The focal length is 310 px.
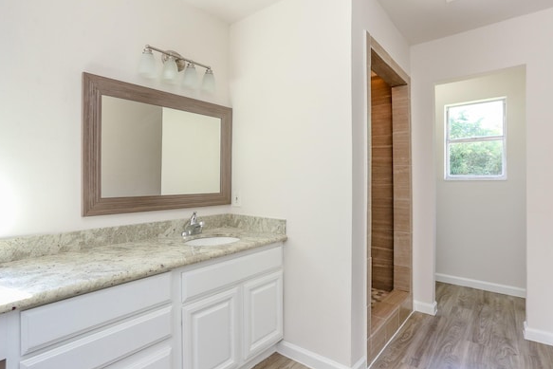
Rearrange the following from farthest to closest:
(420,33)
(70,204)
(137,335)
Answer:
(420,33) > (70,204) > (137,335)

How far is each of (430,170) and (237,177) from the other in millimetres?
1750

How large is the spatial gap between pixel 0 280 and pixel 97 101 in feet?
3.25

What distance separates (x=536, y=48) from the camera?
238 centimetres

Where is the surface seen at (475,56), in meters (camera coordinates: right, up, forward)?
(1.69, 1.09, 2.64)

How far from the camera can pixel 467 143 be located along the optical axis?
3.62 metres

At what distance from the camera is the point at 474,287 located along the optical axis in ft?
11.6

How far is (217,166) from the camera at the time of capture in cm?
239

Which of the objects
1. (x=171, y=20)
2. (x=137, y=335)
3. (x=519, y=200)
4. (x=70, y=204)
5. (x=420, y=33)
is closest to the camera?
(x=137, y=335)

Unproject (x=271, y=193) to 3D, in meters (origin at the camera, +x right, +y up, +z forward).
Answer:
(-0.04, -0.06, 2.23)

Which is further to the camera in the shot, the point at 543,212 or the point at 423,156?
the point at 423,156

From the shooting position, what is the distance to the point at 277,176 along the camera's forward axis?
219 centimetres

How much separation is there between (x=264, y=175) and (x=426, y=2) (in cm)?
169

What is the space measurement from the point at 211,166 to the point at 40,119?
1101 mm

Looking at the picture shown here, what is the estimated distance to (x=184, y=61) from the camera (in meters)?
2.10

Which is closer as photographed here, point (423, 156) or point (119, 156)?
point (119, 156)

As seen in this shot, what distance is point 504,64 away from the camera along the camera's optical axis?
2.51m

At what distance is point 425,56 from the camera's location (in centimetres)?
287

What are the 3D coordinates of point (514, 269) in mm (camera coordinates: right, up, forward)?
(2502, -895, 3311)

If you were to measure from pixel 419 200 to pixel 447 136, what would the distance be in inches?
52.6

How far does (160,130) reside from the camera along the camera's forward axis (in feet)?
6.60

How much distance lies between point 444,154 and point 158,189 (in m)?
3.29

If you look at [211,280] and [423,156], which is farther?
[423,156]
